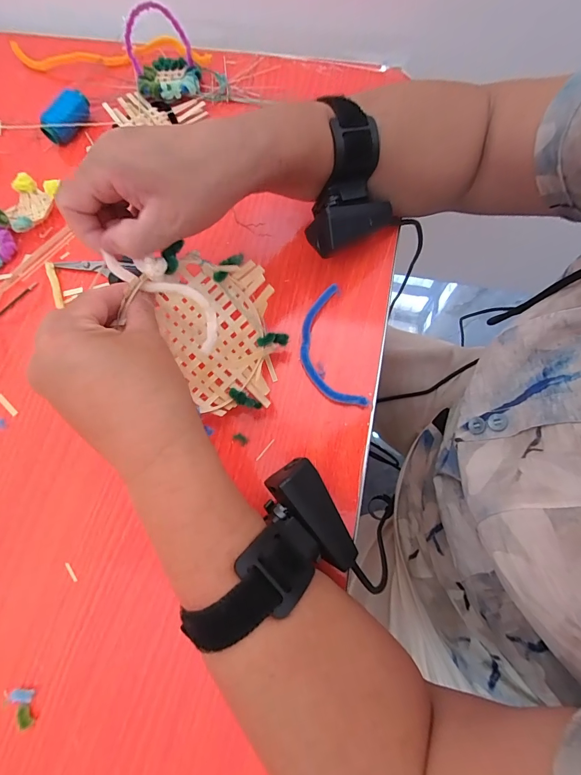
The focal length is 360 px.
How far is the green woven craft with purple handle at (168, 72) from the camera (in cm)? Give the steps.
Edge pixels: (146, 0), (178, 102)
Actual size ≈ 10.8 cm
Apparent size = √((178 − 146)² + (102 − 0)²) = 107 px
Distance = focal length × actual size ÷ apparent size = 360 × 10.8 ÷ 107 = 36.3 cm
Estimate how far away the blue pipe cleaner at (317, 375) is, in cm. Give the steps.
Edge pixels: (331, 284), (365, 407)
Actual size ≈ 10.4 cm
Apparent size = √((365 − 331)² + (407 − 284)²) = 128 px
Distance = focal length × actual size ÷ apparent size = 360 × 10.4 ÷ 128 = 29.2 cm
